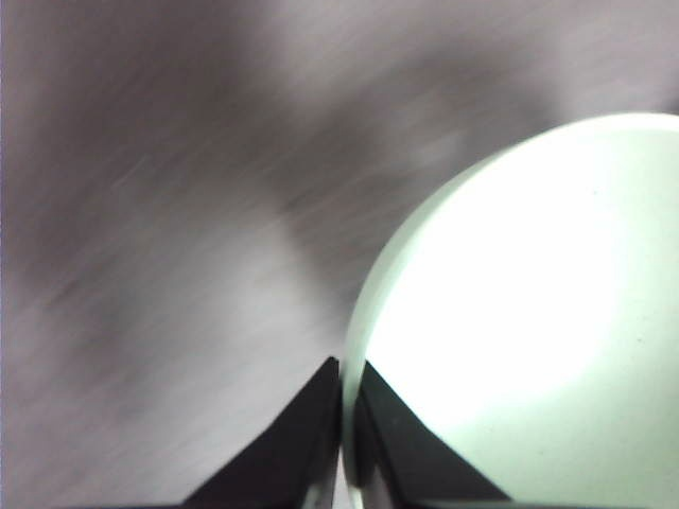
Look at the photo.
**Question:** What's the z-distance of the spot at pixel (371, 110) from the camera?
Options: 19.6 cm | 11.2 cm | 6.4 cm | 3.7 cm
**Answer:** 19.6 cm

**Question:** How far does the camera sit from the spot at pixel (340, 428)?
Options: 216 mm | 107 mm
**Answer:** 107 mm

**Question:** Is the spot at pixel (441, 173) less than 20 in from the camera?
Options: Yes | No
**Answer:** Yes

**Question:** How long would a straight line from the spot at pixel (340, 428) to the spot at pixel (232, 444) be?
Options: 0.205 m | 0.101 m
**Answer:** 0.101 m

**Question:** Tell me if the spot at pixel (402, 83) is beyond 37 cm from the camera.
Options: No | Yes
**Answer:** No

